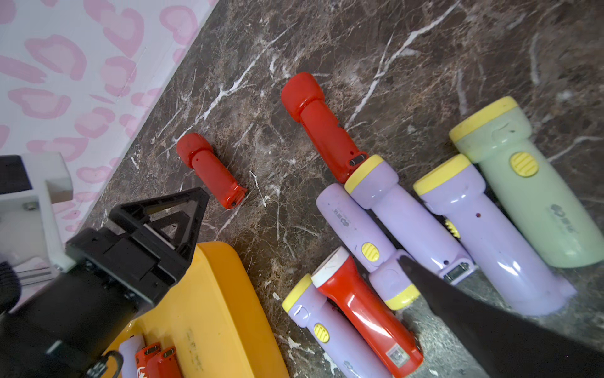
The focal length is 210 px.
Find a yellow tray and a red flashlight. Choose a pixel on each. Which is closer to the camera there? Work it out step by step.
Yellow tray: at (208, 318), depth ≈ 25.5 cm
Red flashlight: at (193, 148), depth ≈ 29.0 cm
Depths: 25.5 < 29.0
Closer: yellow tray
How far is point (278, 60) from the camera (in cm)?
29.2
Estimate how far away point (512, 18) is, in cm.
18.6
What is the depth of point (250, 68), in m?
0.312
